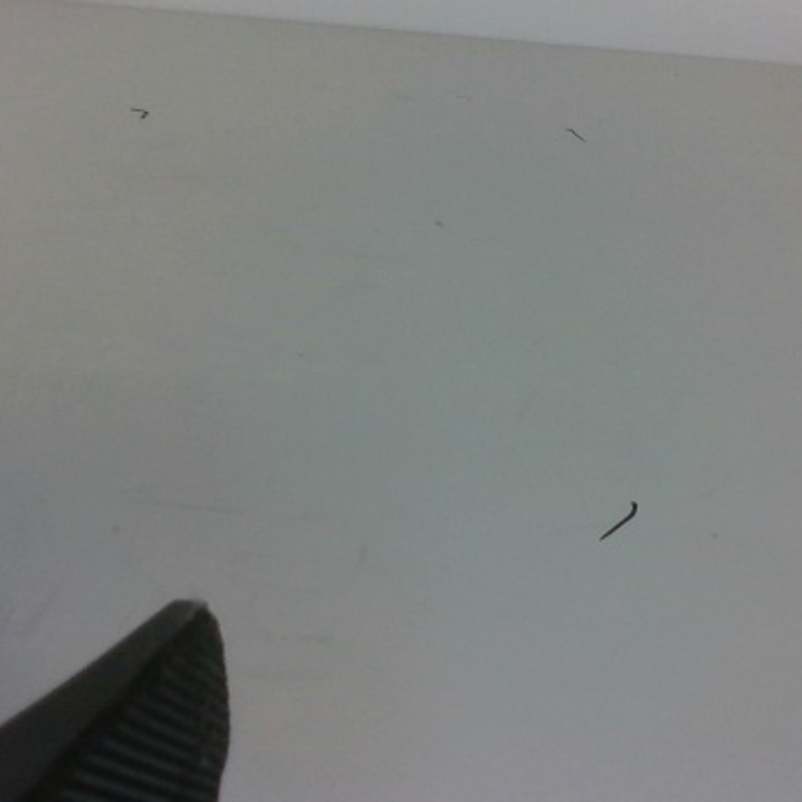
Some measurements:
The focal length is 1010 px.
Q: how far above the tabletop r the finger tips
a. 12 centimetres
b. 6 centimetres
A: a. 12 centimetres
